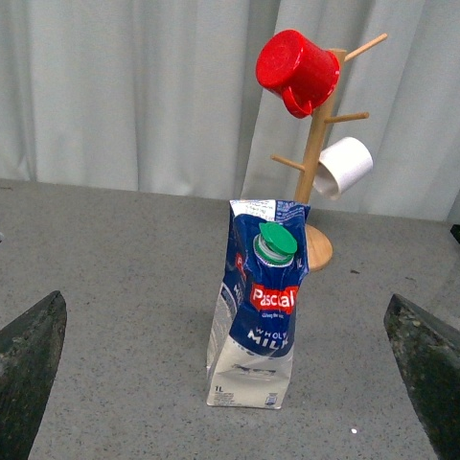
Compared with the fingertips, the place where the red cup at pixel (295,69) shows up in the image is higher.
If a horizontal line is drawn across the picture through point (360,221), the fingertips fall below it.
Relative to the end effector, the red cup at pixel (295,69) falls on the right.
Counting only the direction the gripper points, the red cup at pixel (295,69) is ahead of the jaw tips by 14.1 inches.
